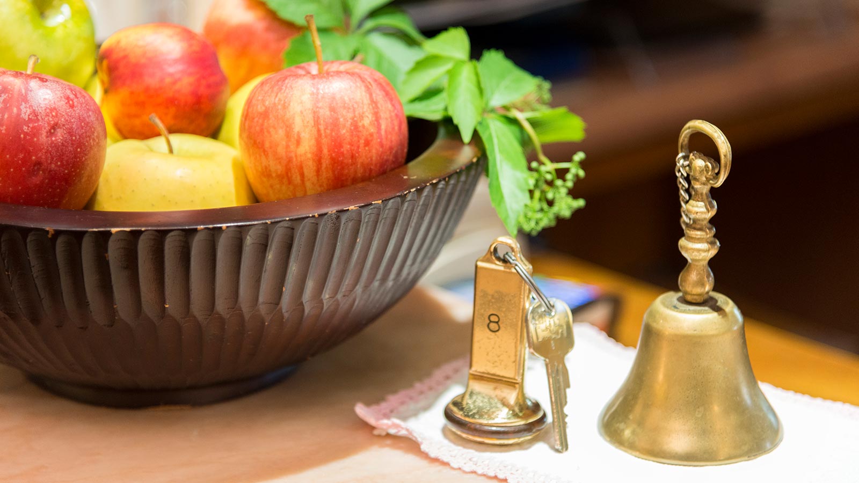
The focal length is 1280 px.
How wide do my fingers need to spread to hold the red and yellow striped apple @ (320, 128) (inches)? 3.0 inches
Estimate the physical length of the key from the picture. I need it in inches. 2.5 inches
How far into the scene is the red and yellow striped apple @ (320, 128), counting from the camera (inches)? 22.7 inches
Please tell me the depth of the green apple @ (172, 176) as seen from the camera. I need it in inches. 22.9 inches
